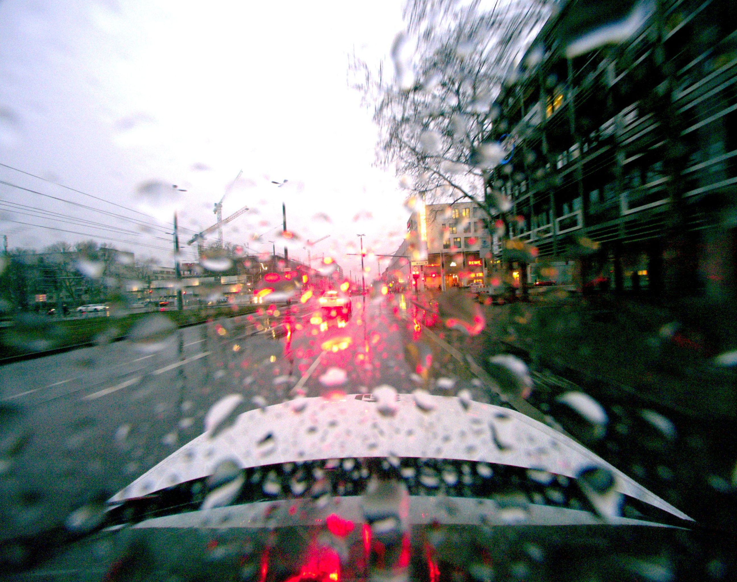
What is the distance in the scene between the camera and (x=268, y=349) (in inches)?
1257

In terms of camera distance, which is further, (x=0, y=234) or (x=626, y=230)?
(x=626, y=230)

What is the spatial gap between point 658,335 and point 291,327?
31.5m

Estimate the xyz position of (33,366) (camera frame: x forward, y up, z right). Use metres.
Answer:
(6.87, -1.89, -8.48)

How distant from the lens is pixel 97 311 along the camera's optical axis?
5022 cm

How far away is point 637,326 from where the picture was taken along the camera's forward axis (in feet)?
26.3

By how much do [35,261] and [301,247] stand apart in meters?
20.4

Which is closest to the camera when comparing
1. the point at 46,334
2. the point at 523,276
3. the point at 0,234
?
the point at 0,234

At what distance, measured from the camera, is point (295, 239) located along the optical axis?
32.7 m

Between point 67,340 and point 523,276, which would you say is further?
point 523,276

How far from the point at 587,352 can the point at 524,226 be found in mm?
22614

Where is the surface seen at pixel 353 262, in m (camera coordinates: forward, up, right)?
(61.94, 5.97, -4.46)

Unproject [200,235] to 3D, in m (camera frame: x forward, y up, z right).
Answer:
(17.69, 3.42, -11.08)

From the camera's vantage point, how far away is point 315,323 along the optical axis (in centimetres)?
1825

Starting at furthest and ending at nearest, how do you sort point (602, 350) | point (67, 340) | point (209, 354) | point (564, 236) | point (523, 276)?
point (523, 276)
point (564, 236)
point (67, 340)
point (209, 354)
point (602, 350)

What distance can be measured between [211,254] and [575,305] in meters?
21.3

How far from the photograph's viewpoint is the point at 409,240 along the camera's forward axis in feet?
108

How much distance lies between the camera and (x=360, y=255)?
3303 centimetres

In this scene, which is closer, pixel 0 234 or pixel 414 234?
pixel 0 234

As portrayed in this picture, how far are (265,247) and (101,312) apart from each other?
4265 centimetres

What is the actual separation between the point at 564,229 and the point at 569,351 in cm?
1585

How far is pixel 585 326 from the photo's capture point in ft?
27.6

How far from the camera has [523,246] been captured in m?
23.2
